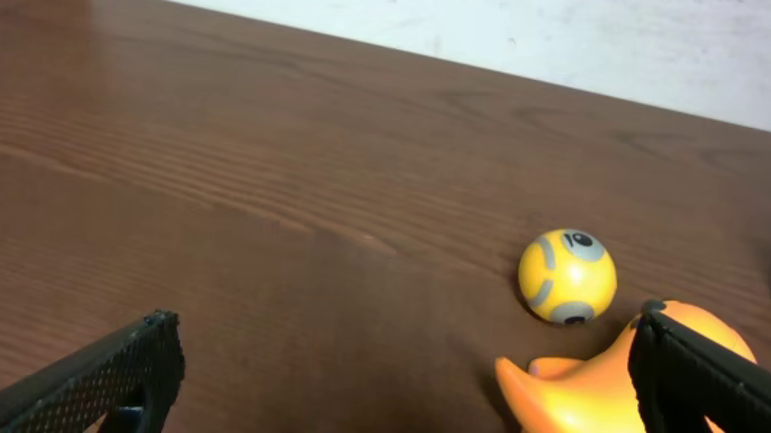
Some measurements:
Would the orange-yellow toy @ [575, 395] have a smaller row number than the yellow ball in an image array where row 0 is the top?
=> no
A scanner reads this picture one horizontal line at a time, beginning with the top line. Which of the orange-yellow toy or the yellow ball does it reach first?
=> the yellow ball
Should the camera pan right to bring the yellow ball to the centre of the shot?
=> yes
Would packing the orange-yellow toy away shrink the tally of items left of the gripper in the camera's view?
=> no
